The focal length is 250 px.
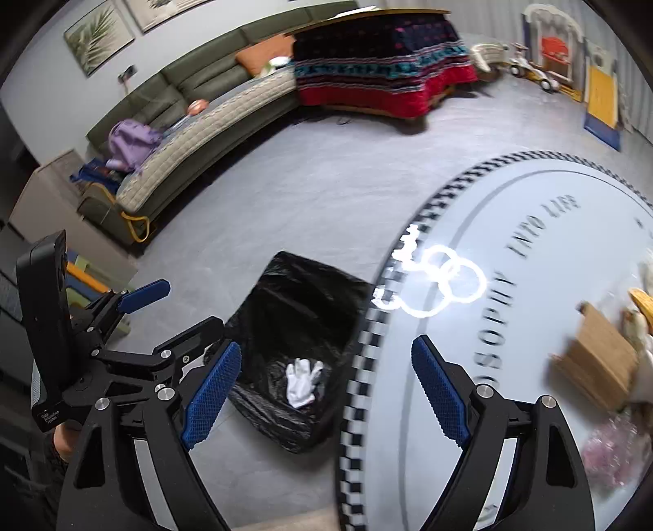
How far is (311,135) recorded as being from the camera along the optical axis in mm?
1363

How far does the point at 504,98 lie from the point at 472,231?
1.932 meters

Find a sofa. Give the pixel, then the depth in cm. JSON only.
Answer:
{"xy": [196, 121], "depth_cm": 108.7}

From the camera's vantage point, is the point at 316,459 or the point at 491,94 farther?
the point at 491,94

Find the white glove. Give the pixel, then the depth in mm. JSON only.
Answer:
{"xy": [303, 382], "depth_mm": 609}

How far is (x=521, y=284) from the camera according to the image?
201mm

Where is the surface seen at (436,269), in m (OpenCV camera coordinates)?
(0.115, -0.006, 0.242)

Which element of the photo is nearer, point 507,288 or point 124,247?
point 507,288

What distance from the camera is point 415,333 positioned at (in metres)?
0.216

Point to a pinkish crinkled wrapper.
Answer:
(616, 454)

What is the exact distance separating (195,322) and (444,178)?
1.133 metres

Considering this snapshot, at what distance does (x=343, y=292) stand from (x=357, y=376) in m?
0.325

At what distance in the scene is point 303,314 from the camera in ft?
2.107

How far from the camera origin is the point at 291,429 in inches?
16.93

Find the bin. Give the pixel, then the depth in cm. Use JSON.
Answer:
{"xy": [298, 326], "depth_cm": 64.7}

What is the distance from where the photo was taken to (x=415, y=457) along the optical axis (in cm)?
15.8

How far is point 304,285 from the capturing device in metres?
0.604

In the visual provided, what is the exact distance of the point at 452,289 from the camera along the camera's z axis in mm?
226

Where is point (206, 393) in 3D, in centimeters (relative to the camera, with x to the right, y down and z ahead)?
(-4.2, 4.2, 7.5)

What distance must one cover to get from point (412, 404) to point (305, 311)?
474 mm
